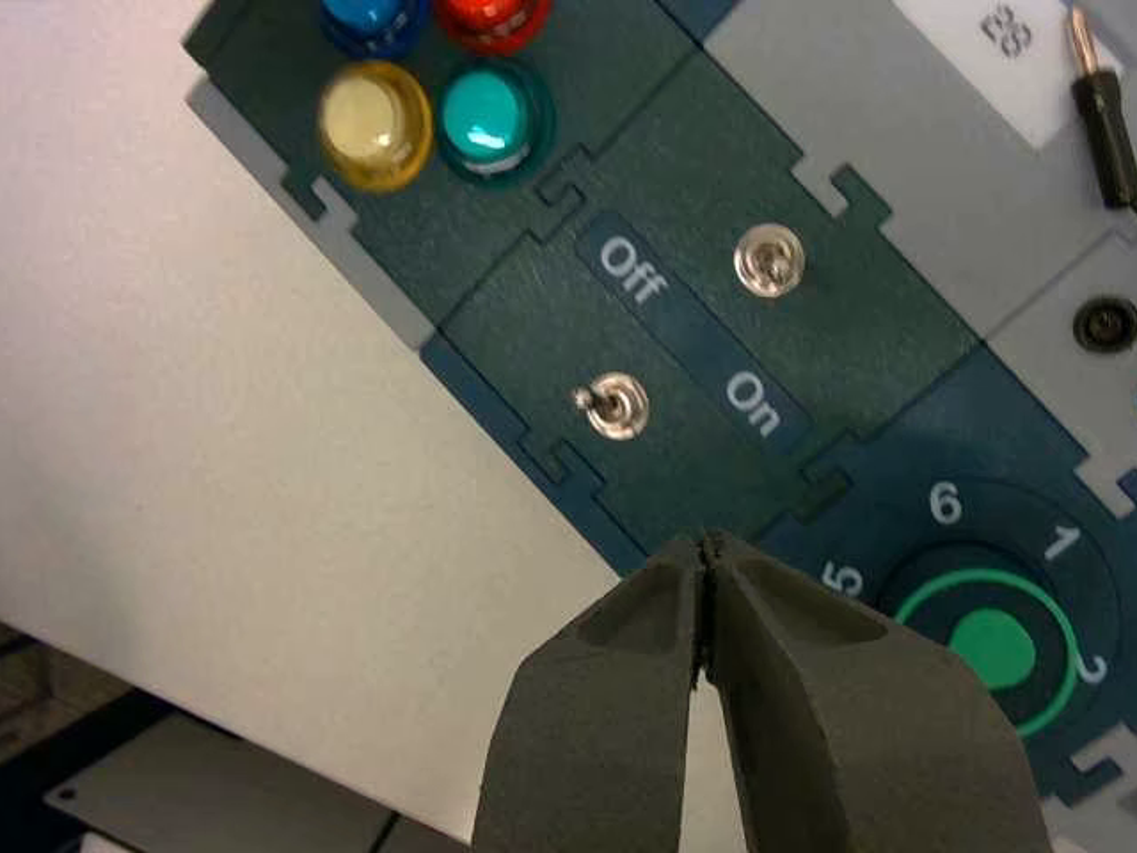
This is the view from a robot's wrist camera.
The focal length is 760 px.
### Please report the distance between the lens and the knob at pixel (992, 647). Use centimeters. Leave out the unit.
17.0

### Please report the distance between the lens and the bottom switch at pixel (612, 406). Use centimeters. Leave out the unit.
20.1

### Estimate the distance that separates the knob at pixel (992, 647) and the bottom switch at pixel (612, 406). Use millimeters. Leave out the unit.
108

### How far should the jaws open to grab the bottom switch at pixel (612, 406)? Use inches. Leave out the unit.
0.7

